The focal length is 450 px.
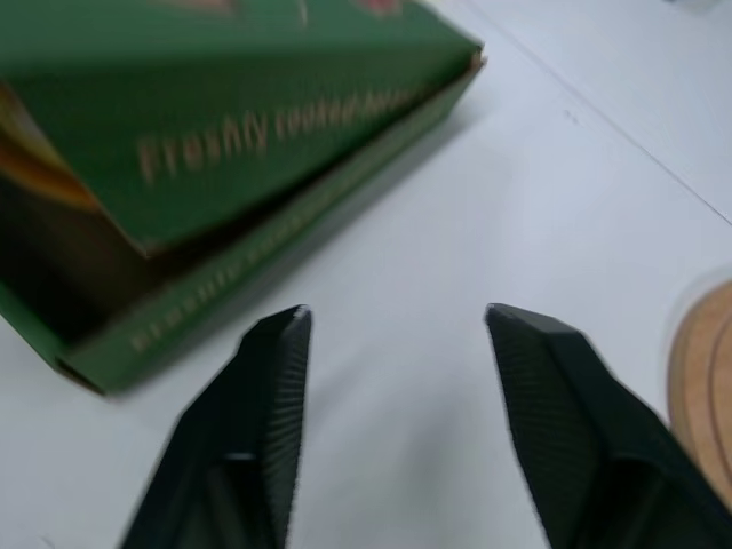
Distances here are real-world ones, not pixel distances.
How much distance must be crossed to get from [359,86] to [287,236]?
6.4 centimetres

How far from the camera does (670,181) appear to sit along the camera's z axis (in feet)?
0.899

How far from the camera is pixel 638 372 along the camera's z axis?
203 millimetres

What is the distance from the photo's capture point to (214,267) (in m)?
0.148

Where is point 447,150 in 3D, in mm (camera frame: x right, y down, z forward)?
(43, -69, 244)

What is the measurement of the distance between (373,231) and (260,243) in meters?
0.062

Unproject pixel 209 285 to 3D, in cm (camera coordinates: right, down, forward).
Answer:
(-5.5, 0.3, 15.5)

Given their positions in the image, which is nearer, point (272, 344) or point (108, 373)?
point (272, 344)

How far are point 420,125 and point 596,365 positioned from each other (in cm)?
17.5

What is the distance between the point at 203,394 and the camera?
70 millimetres

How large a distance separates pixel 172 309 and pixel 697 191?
0.995 ft

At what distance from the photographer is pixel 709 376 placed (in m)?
0.207

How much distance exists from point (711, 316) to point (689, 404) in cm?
5.6

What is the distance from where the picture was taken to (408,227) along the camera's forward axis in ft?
0.710

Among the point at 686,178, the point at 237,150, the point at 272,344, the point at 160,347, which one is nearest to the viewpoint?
the point at 272,344

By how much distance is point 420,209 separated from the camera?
223mm

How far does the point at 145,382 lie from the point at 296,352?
0.341 feet

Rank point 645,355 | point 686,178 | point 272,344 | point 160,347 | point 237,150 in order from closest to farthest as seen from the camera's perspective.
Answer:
point 272,344 → point 237,150 → point 160,347 → point 645,355 → point 686,178

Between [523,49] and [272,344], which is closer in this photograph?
[272,344]

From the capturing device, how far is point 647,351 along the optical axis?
0.688ft

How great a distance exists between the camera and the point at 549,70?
29.7cm

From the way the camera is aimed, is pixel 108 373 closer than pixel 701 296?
Yes

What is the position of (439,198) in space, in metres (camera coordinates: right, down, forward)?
(0.036, -0.040, 0.229)
